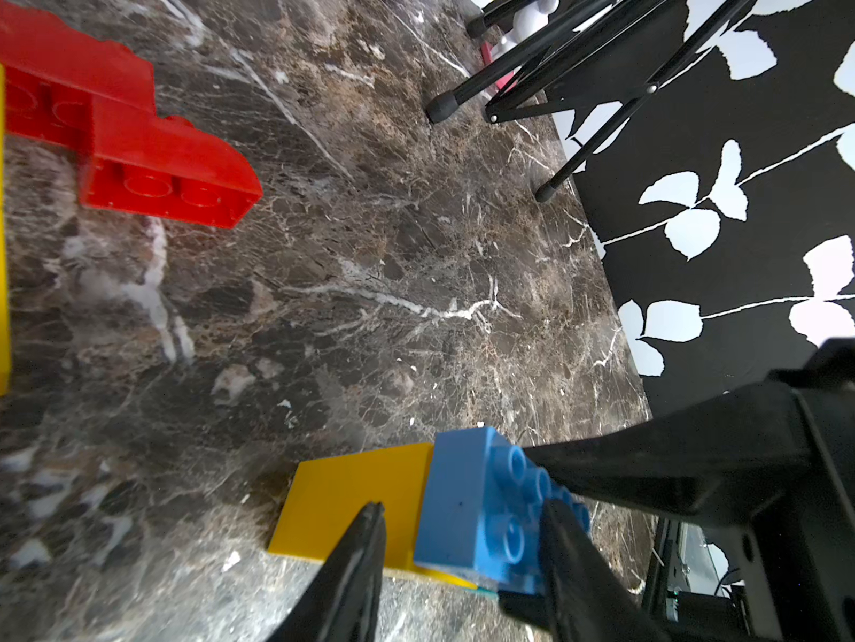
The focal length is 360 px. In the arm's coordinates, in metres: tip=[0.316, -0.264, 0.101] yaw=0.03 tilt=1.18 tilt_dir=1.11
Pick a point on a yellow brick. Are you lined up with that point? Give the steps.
Yellow brick: pixel (340, 500)
Going straight down, the gripper lands at: (456, 515)
Gap right in the picture ≈ -0.006 m
Gap up in the picture ≈ 0.004 m
Picture right, in the arm's axes = (cos(yaw), sin(yaw)) = (cos(0.03), sin(0.03)) = (1.000, 0.030)
Picture up, in the arm's axes = (-sin(yaw), cos(yaw)) = (-0.030, 1.000)
Move = gap right × picture right + gap up × picture up = -0.006 × (1.000, 0.030) + 0.004 × (-0.030, 1.000) = (-0.006, 0.004) m
New position = tip + move = (0.316, -0.264) + (-0.006, 0.004) = (0.310, -0.260) m
Distance to move = √((-0.006)² + 0.004²) = 0.007 m
Lined up (within 0.02 m)? 0.007 < 0.02, so yes
